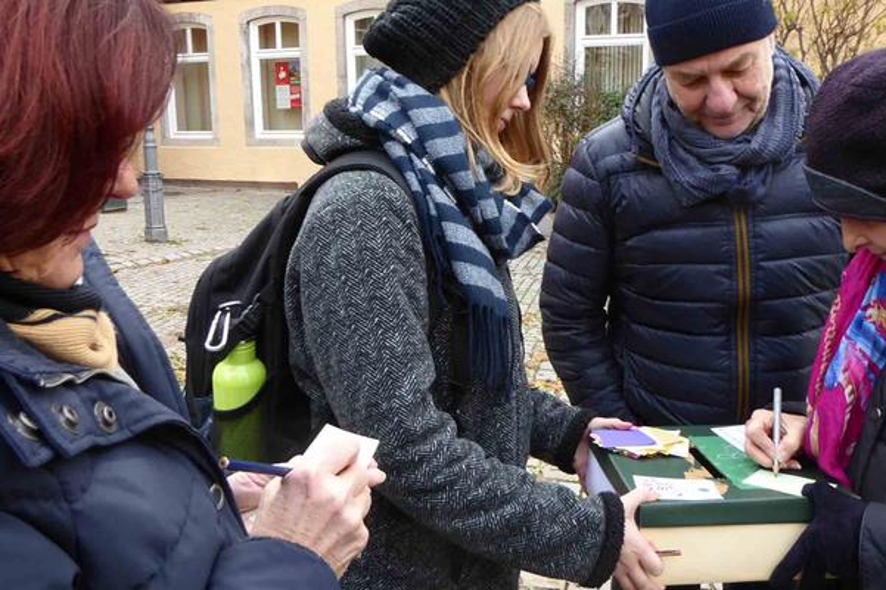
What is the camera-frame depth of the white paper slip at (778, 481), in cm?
140.5
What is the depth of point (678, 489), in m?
1.36
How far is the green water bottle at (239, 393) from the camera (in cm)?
134.3
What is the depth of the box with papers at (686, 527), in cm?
130.8
